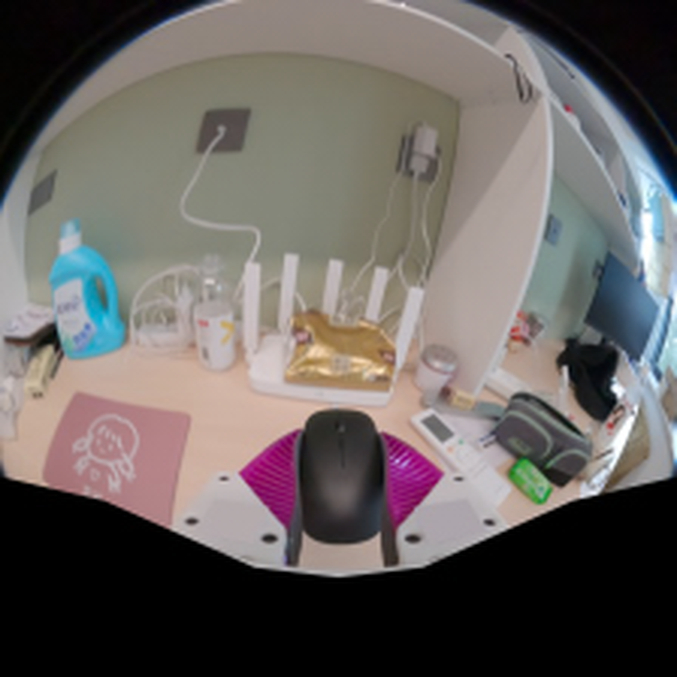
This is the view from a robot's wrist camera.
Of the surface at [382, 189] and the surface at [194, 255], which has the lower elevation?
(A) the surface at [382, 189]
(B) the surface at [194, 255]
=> B
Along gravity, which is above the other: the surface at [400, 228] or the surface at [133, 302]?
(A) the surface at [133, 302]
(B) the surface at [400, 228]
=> B
